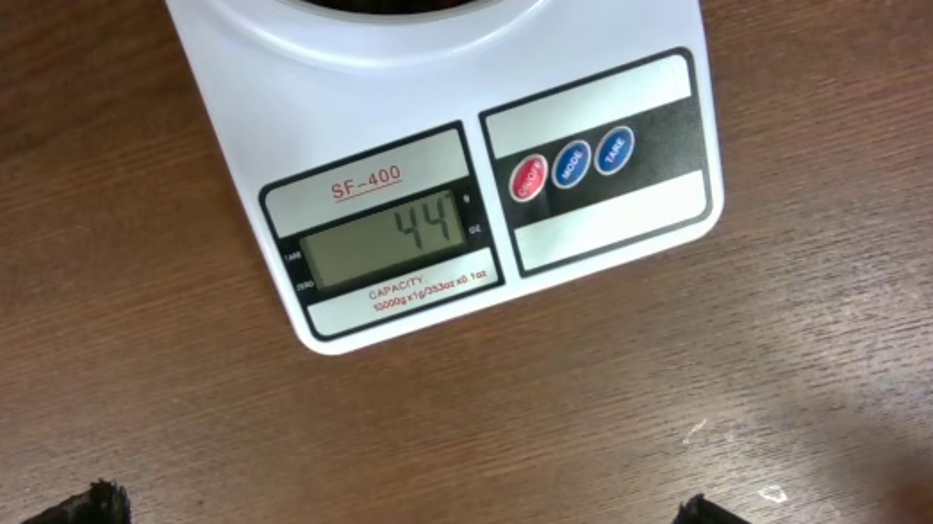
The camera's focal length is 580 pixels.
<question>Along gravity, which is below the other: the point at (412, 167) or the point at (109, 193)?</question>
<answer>point at (109, 193)</answer>
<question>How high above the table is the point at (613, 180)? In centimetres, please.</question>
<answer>1.8</answer>
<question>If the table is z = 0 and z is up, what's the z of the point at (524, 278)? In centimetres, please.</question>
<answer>1.5</answer>
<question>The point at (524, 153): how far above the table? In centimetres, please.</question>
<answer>2.0</answer>
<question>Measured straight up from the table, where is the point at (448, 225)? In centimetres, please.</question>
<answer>1.8</answer>
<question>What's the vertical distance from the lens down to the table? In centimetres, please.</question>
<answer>21.0</answer>
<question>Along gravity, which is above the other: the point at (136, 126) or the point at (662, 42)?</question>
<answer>point at (662, 42)</answer>
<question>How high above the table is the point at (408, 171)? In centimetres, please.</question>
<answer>2.1</answer>
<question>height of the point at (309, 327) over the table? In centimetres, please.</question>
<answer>1.7</answer>
